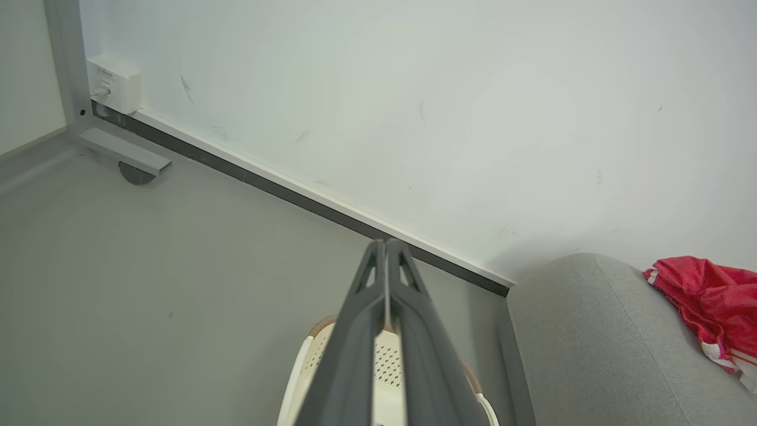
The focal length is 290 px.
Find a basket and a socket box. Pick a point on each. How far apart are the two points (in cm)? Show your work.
Basket: pixel (294, 379), depth ≈ 33.2 cm
Socket box: pixel (112, 82), depth ≈ 58.2 cm
Offset in the image plane ≈ 67.3 cm
Depth offset = 58.2 - 33.2 = 25.0 cm
Distance = sqrt(offset in the image plane^2 + depth offset^2) = sqrt(67.3^2 + 25.0^2) = 71.8 cm
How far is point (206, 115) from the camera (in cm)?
65.7
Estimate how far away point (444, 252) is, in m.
0.822
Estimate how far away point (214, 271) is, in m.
0.558
